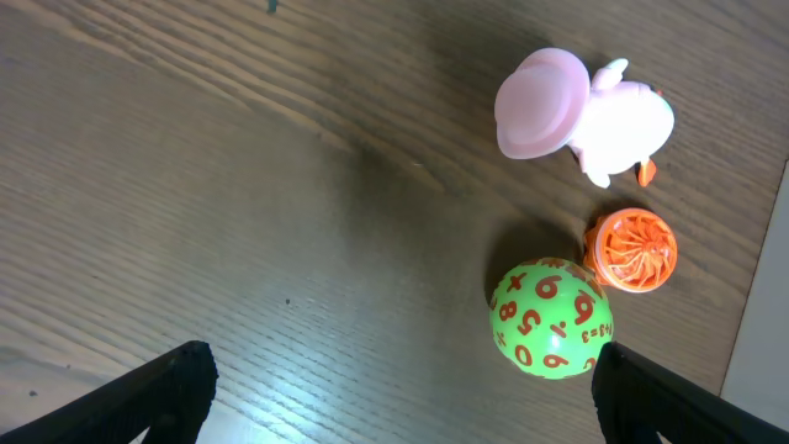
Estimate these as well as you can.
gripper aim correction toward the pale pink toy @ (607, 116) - 0.125 m to the right; 0.025 m up.
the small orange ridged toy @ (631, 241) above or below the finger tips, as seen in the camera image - Above.
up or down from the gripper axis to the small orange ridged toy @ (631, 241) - Down.
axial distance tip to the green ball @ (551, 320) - 0.086 m.
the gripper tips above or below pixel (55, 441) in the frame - Above.
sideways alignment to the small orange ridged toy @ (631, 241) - 0.145 m to the right.
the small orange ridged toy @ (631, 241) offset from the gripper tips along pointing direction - 0.144 m.
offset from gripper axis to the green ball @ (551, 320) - 0.077 m to the right; 0.058 m down.
